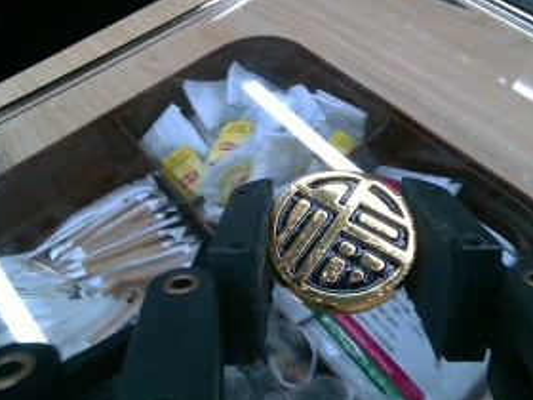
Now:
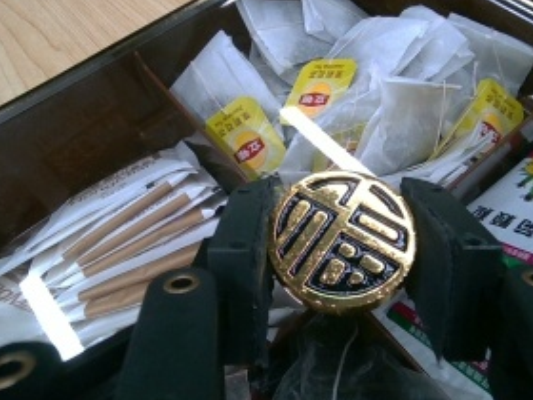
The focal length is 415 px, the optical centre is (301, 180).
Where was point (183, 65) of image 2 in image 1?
[149, 125]
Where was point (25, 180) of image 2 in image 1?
[46, 200]
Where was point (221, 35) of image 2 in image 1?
[173, 106]
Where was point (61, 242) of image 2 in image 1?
[70, 236]
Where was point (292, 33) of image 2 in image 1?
[218, 104]
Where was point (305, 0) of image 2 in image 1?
[229, 82]
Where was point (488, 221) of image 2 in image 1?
hidden
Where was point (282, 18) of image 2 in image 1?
[213, 94]
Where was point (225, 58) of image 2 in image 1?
[174, 121]
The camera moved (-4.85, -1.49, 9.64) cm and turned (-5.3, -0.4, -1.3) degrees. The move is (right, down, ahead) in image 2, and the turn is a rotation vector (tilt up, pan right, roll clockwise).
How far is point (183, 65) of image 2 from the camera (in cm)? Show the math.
In image 1: (149, 125)
Lens distortion: small
Corrected for the turn = (149, 125) rotated by (5.3, 0.4, 1.3) degrees = (151, 82)
Disparity in x = 151 - 183 = -32 px
Pixels from centre = 151 - 301 = -150 px
Depth = (focal length × move right - pixels from centre × move ahead) / disparity = (415 × (-4.85) - (-150) × 9.64) / (-32) = (-2012.75 - (-1446)) / (-32) = -566.75 / (-32) = 17.7 cm
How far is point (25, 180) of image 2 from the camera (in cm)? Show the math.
In image 1: (46, 200)
Lens distortion: small
Corrected for the turn = (46, 200) rotated by (5.3, 0.4, 1.3) degrees = (50, 156)
Disparity in x = 50 - 25 = 25 px
Pixels from centre = 50 - 301 = -251 px
Depth = (focal length × move right - pixels from centre × move ahead) / disparity = (415 × (-4.85) - (-251) × 9.64) / 25 = (-2012.75 - (-2419.64)) / 25 = 406.89 / 25 = 16.3 cm
